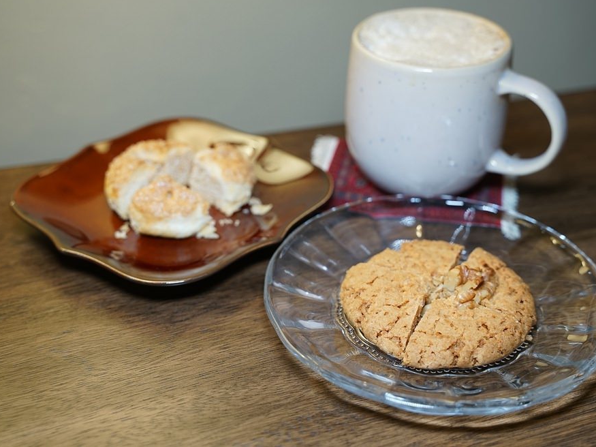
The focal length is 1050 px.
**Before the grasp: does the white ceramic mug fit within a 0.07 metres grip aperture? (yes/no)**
No

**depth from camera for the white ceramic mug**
0.539 metres

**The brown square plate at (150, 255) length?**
0.160 metres

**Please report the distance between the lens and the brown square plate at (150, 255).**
0.525 metres

